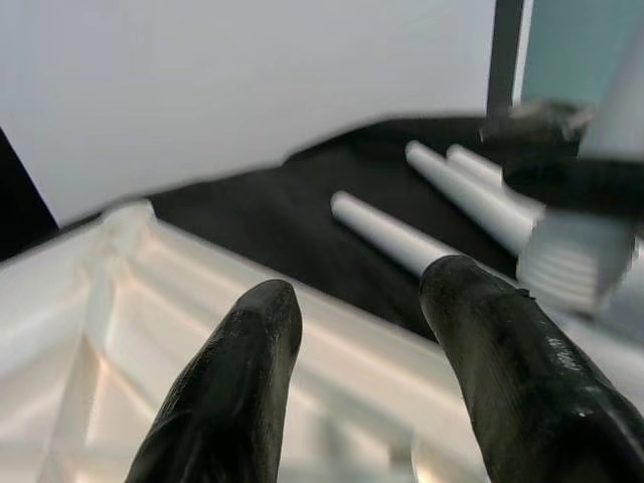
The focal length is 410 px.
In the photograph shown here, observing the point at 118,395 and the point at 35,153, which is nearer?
the point at 118,395

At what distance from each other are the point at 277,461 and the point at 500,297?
50 millimetres

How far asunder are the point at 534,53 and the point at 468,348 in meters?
0.99

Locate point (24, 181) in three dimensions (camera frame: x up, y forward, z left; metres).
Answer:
(0.083, 0.544, 0.402)

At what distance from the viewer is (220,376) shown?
0.202 feet

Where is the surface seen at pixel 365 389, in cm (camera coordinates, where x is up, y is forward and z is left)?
(-7.8, 21.8, -2.2)

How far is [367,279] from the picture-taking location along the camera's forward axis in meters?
0.32

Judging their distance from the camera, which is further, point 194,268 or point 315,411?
point 194,268

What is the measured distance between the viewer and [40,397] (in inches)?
9.76

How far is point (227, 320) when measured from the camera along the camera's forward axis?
7.8 cm

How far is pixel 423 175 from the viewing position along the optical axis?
0.45 meters

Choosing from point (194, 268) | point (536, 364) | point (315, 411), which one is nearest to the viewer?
point (536, 364)

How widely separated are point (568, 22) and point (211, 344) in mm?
1077

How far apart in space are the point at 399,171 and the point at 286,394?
0.41 metres

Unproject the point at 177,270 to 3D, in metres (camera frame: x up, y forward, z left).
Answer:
(-0.021, 0.323, 0.116)

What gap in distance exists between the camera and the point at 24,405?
24.4 centimetres

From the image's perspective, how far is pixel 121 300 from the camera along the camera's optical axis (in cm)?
31.1

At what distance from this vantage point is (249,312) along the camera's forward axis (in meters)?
0.08

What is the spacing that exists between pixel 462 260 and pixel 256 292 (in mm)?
49

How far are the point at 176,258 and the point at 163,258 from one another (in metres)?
0.01

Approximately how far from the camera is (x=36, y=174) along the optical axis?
0.55 metres

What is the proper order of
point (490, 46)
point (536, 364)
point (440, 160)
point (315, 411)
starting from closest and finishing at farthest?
1. point (536, 364)
2. point (315, 411)
3. point (440, 160)
4. point (490, 46)

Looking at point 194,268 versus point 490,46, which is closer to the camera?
point 194,268
